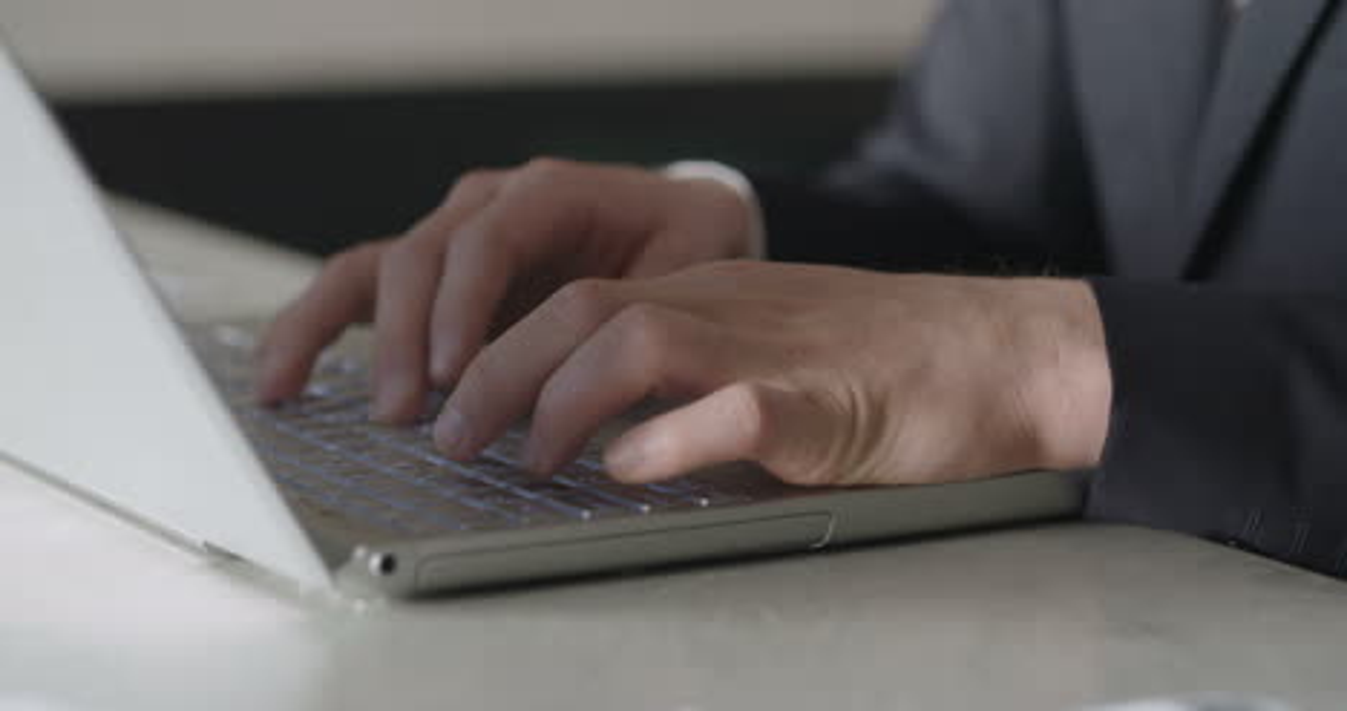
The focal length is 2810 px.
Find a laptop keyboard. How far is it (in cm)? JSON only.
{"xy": [413, 470], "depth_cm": 78.5}
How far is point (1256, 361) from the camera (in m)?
0.811
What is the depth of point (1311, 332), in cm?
82.1
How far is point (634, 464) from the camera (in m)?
0.747
